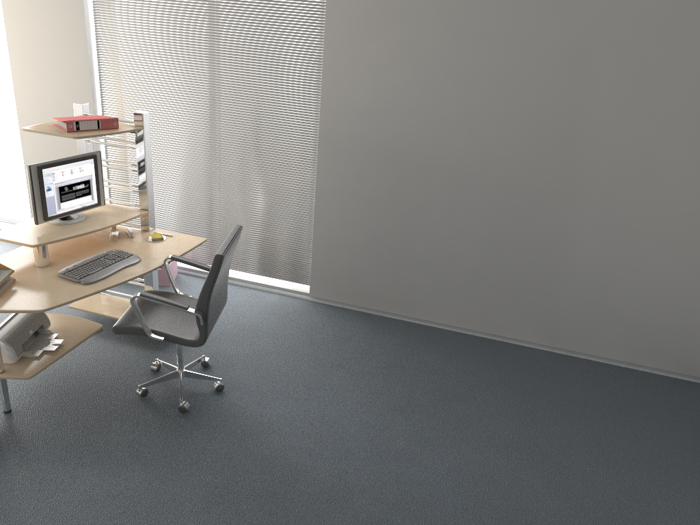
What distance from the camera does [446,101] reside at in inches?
167

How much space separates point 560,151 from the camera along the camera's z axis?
413 centimetres

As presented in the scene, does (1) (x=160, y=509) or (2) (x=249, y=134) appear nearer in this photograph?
(1) (x=160, y=509)

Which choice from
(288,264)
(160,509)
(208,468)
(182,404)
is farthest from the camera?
(288,264)

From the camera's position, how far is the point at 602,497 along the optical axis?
10.7 feet

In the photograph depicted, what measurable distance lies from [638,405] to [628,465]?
2.24ft

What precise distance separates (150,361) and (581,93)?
11.1 ft

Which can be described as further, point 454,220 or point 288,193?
point 288,193

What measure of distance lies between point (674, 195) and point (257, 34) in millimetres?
3149

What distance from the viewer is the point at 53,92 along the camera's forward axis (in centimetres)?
514

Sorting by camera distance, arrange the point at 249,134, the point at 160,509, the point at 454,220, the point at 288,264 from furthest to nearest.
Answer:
1. the point at 288,264
2. the point at 249,134
3. the point at 454,220
4. the point at 160,509

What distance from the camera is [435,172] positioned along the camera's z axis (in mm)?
4439

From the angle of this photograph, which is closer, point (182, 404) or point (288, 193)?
point (182, 404)

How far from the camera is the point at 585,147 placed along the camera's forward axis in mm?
4080

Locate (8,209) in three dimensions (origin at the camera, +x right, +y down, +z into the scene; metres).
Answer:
(-3.29, -0.51, 5.84)

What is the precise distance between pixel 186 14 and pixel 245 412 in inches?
119

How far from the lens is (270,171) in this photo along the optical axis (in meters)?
4.90

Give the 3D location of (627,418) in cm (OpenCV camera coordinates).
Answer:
(181, 101, 395)

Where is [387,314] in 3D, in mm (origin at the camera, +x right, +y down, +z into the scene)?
(310, 428, 4956)

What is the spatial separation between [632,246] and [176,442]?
326 centimetres

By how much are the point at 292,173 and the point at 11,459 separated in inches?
108

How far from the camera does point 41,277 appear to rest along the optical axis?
354cm

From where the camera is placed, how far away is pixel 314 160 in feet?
15.6
